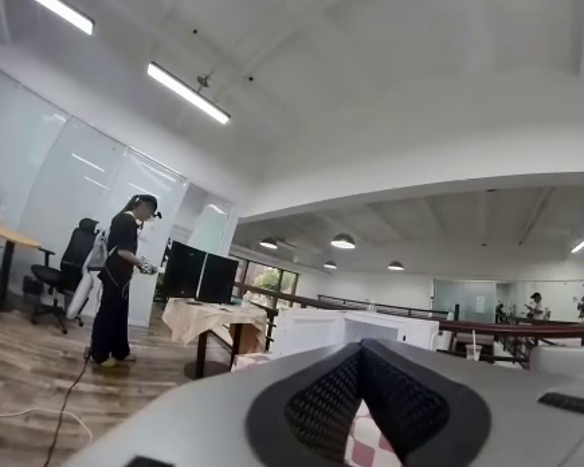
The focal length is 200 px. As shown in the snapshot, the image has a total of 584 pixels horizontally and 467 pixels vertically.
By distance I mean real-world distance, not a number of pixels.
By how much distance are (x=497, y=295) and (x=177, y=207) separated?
24.584 ft

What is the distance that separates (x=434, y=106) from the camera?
160.3 centimetres

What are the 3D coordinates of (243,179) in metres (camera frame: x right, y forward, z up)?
(-0.907, 3.809, 0.992)

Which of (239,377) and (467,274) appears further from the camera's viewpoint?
(467,274)

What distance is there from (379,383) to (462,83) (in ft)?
9.068

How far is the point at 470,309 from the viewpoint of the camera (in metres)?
3.932

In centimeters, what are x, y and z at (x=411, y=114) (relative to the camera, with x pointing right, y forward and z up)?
(122.9, 180.1, 136.3)

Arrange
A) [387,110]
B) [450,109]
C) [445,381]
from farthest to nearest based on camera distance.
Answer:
[387,110], [450,109], [445,381]

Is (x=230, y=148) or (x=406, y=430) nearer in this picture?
(x=406, y=430)

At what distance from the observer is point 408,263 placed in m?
5.049

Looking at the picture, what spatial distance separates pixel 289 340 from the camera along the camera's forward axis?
707mm

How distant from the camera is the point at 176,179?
323.5 cm

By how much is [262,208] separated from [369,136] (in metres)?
1.999

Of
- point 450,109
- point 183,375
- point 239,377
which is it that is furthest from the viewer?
point 183,375

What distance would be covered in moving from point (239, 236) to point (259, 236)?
22.34 inches

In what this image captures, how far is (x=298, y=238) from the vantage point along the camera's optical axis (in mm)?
5971

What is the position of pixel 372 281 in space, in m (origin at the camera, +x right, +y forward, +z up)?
(2.312, 5.482, -1.414)

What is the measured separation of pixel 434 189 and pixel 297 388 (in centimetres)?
190.6

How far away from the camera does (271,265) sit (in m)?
5.858

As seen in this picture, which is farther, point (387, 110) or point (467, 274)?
point (467, 274)

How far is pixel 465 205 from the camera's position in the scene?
299.2cm

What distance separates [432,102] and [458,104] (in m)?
0.297

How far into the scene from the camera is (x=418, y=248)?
497.9 cm
